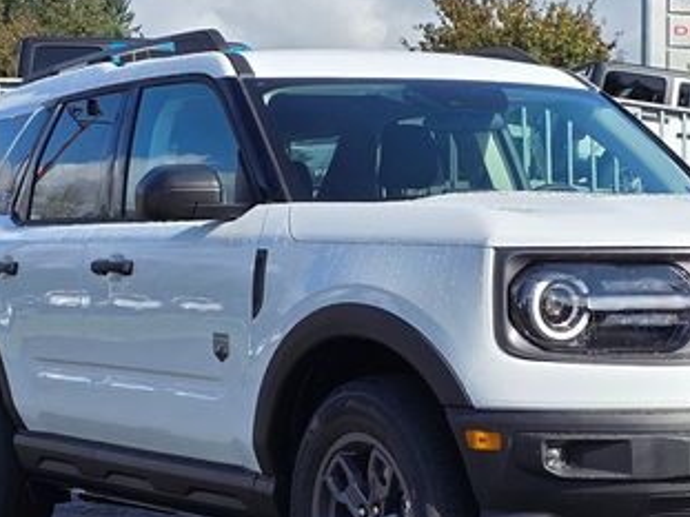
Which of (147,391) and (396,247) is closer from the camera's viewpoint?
(396,247)

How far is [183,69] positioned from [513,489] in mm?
2285

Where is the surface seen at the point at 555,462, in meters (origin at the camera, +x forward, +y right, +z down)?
(4.23, 0.51, 0.49)

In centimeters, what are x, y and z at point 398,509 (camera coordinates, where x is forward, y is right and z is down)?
(469, 14, 67)

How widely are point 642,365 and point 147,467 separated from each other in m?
2.07

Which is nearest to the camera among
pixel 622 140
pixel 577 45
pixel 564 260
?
pixel 564 260

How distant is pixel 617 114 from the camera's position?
633 centimetres

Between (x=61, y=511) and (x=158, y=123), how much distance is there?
296cm

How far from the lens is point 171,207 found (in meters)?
5.26

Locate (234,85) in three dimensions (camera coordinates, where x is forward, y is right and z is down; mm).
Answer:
(5675, -348, -544)

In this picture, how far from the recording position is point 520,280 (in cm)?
434

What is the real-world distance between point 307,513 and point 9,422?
90.0 inches

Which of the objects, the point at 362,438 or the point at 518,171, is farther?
the point at 518,171

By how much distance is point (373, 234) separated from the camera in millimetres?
4797

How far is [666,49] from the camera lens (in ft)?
96.2

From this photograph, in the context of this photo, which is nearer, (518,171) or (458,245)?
(458,245)

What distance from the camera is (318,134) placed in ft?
18.2

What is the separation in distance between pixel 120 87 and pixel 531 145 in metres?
1.54

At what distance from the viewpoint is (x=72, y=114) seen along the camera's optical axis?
6.79 m

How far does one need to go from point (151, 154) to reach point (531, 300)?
2.14 metres

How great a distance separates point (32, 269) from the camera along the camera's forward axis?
663cm

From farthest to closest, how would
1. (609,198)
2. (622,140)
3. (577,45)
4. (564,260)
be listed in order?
(577,45), (622,140), (609,198), (564,260)

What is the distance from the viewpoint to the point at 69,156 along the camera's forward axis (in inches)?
265
